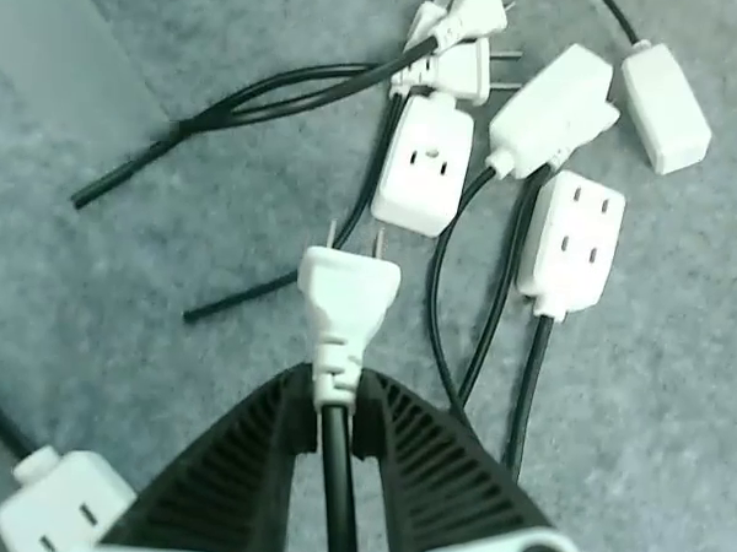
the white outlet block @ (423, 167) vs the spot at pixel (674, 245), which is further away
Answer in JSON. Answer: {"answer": "spot at pixel (674, 245)"}
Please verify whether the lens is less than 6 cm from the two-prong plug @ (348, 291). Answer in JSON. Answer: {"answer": false}
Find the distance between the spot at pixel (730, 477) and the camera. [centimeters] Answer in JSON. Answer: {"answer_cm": 20.9}
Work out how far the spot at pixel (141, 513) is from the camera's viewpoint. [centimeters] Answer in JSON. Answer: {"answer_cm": 8.2}
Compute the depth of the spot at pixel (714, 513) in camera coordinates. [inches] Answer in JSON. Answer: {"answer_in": 8.0}
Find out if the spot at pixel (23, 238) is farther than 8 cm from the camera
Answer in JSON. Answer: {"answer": true}
